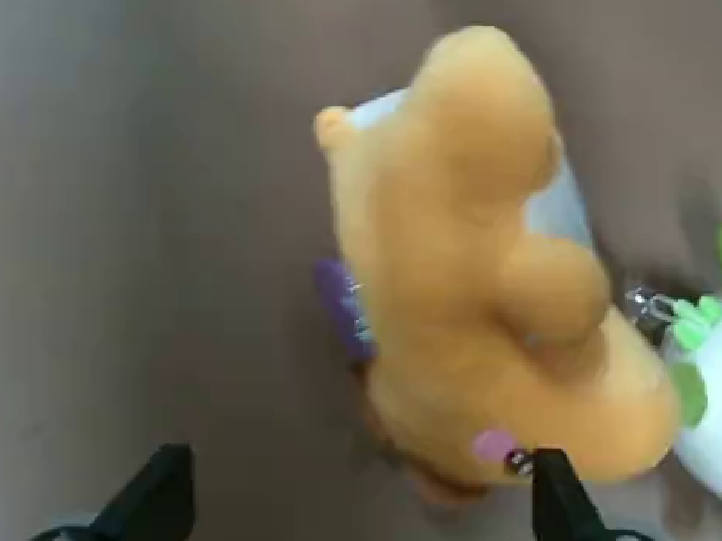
| lens-to-spot at [612, 170] distance (millimeters) | 385 |
| the spot at [626, 304] ↔ the spot at [364, 466] distance (millimeters) | 193 |
| Euclidean the spot at [446, 244]–the spot at [368, 282] (millimeters) | 36 |
| the spot at [626, 304] depth value (millimeters) | 369 |
